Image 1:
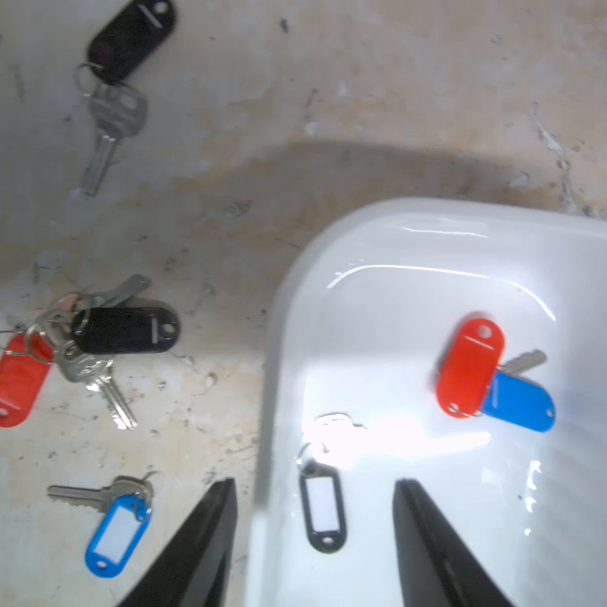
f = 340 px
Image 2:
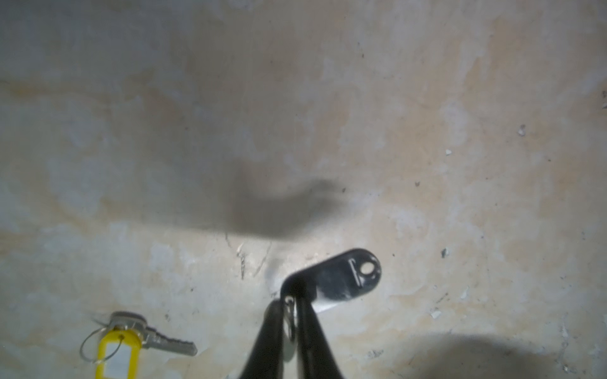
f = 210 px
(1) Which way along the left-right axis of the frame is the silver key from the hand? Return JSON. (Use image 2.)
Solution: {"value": "left"}
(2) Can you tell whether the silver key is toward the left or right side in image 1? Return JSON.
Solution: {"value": "left"}
